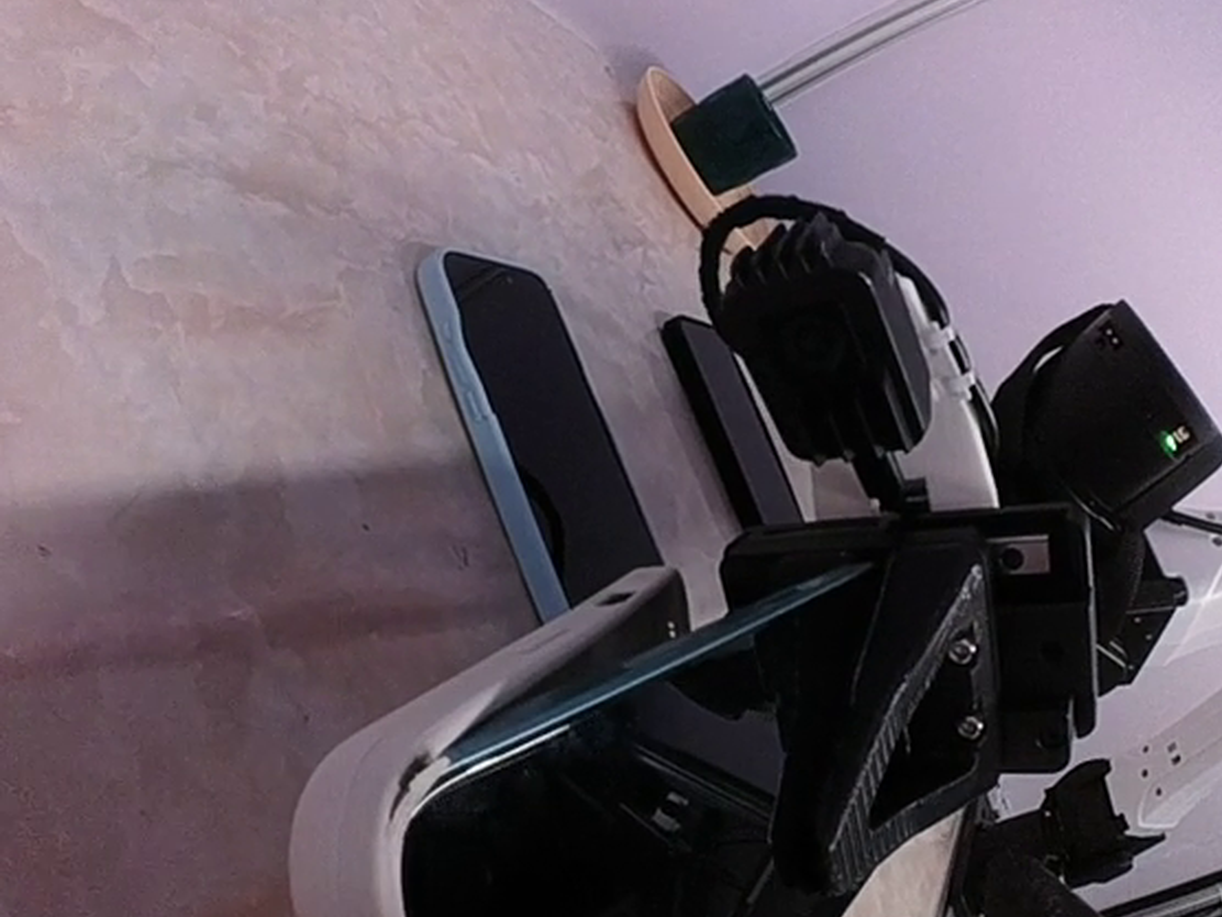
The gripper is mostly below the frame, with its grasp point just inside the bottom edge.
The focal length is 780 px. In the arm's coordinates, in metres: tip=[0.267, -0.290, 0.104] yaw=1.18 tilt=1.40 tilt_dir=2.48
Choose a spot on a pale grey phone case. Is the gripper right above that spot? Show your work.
Pale grey phone case: pixel (363, 854)
Spot straight below the gripper: (692, 913)
Offset right in the picture ≈ -0.051 m
Offset up in the picture ≈ -0.009 m (as if seen from straight overhead; perspective puts the point's pixel above the landing spot)
Picture right, in the arm's axes = (cos(yaw), sin(yaw)) = (cos(1.18), sin(1.18)) = (0.381, 0.925)
Picture up, in the arm's axes = (-sin(yaw), cos(yaw)) = (-0.925, 0.381)
Move = offset right · picture right + offset up · picture up = -0.051 · (0.381, 0.925) + (-0.009) · (-0.925, 0.381) = (-0.011, -0.051) m
New position = tip + move = (0.267, -0.290) + (-0.011, -0.051) = (0.256, -0.341) m
Distance to move = √((-0.011)² + (-0.051)²) = 0.052 m
Lined up (within 0.02 m)? 0.052 ≥ 0.02, so no
